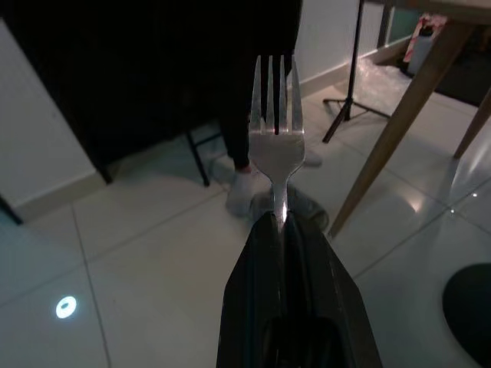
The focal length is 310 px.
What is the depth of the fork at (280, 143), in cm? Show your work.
Actual size: about 2.2 cm
Opposite edges: (249, 145), (304, 143)
Apparent size = sqrt((304 - 249)^2 + (145 - 143)^2) = 55 px
Depth = focal length * actual size / apparent size = 310 * 2.2 / 55 = 12.4 cm
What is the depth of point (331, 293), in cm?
6.9
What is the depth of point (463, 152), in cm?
112.8
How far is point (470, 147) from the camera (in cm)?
117.9
